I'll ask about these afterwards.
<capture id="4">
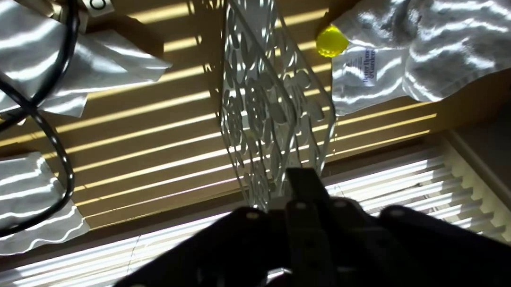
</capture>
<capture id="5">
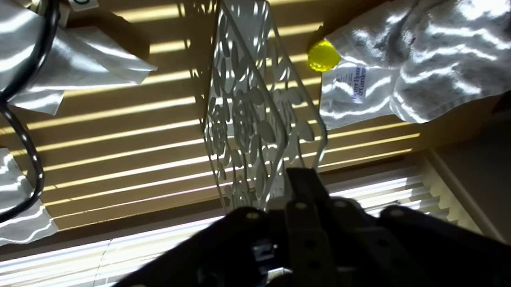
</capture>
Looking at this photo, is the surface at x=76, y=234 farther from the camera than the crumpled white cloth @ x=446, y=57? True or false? true
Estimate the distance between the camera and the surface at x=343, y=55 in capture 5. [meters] Its depth is about 0.329 m.
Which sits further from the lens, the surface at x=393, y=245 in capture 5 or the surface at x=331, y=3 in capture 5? It's the surface at x=331, y=3 in capture 5.
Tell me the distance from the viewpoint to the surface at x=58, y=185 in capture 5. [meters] The surface at x=58, y=185 in capture 5 sits about 0.383 m away.
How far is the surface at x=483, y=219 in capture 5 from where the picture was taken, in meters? Roughly 0.480 m.
